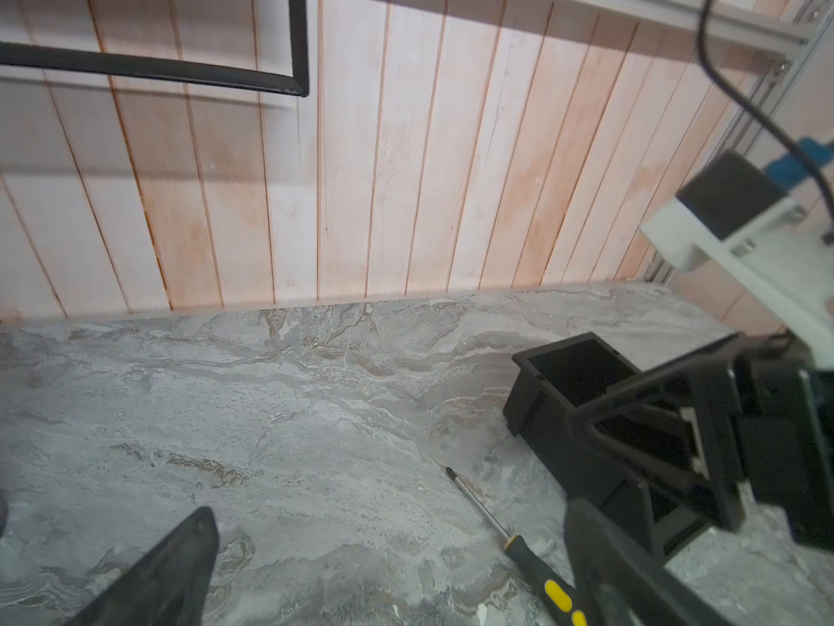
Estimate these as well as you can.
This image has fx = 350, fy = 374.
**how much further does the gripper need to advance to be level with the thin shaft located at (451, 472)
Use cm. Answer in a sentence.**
The forward distance from the fingertips along the approach axis to the thin shaft located at (451, 472) is 16.5 cm.

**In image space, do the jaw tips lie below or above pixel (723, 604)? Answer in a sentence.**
In the image, the jaw tips are above pixel (723, 604).

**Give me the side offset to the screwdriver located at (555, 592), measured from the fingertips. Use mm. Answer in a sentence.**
Measured left/right from the fingertips, the screwdriver located at (555, 592) sits 113 mm right.

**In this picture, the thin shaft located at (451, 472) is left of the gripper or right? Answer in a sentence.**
The thin shaft located at (451, 472) lies to the gripper's right.

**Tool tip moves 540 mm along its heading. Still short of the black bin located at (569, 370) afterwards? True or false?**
false

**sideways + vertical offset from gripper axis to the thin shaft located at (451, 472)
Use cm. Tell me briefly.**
You'd move 5.3 cm right and 17.5 cm down.

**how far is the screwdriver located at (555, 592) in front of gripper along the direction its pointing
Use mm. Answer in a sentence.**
Measured along the approach axis, the fingertips are short of the screwdriver located at (555, 592) by 75 mm.

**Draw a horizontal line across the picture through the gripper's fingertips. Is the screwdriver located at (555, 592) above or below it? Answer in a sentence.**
The screwdriver located at (555, 592) appears below the gripper's fingertips in the picture.

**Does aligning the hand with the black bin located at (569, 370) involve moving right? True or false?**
true

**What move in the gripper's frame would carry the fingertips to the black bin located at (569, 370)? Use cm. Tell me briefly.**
It's 18.9 cm right, 12.8 cm down and 24.9 cm forward.

